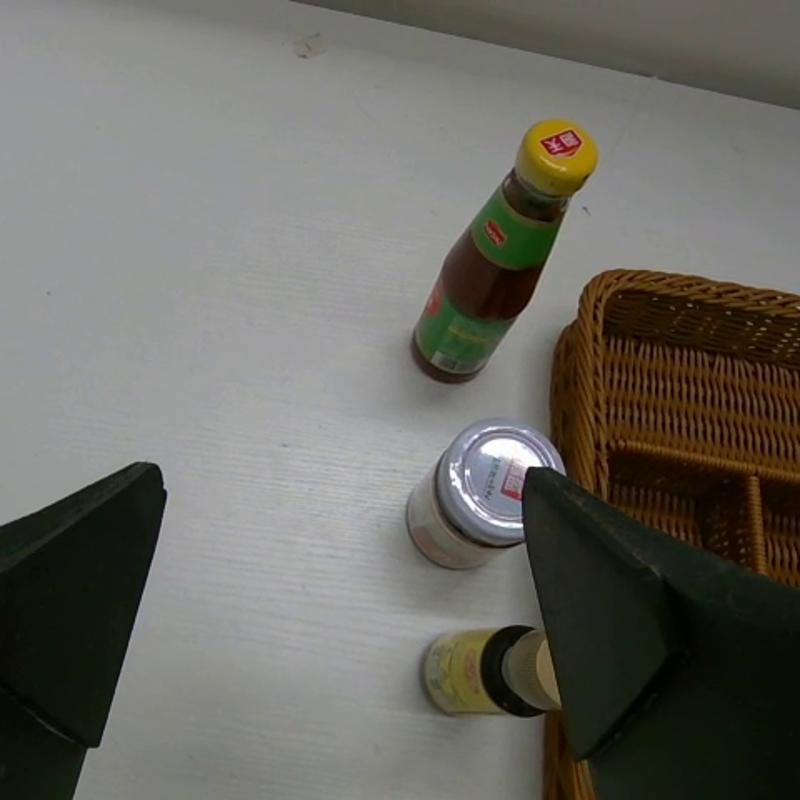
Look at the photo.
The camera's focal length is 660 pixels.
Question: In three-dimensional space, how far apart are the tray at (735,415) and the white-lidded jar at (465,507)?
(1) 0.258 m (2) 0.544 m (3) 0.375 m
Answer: (1)

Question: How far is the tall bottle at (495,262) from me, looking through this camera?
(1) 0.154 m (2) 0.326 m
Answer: (2)

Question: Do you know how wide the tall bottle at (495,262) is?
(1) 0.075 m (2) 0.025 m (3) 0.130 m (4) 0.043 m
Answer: (4)

